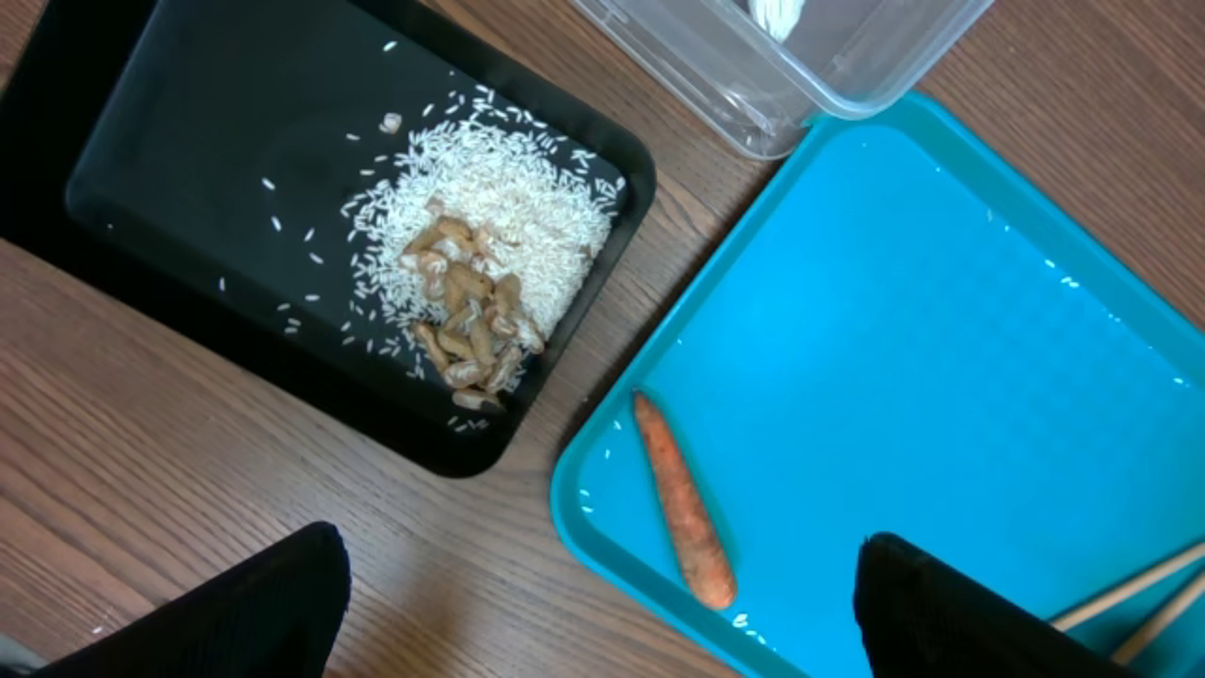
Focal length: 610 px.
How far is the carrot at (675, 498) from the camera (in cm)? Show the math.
Real size ≈ 12.3 cm
Edge pixels: (634, 399), (722, 609)
Apparent size = √((722 - 634)² + (609 - 399)²) = 228 px
Depth = focal length · real size / apparent size = 610 · 12.3 / 228 = 32.9 cm
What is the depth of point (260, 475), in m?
0.332
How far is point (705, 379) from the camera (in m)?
0.336
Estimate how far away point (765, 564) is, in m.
0.352
